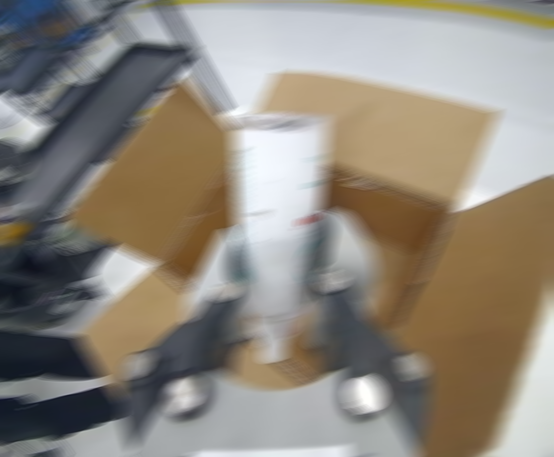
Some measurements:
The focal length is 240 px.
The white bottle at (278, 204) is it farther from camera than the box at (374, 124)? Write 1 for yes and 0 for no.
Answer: 0
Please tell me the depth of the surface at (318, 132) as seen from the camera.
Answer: 8.5 cm
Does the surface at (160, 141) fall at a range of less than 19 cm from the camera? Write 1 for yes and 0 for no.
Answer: 0
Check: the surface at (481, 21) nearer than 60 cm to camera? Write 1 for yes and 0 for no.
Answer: 0
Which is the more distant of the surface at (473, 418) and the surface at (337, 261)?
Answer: the surface at (473, 418)
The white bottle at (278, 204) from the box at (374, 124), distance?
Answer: 27.0 cm
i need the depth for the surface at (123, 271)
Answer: 57.4 cm
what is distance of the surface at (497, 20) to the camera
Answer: 130.9 cm
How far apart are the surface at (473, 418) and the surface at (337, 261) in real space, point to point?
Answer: 12.9 cm
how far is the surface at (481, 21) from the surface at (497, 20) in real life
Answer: 9.4 cm
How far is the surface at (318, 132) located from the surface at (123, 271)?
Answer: 63.0 cm
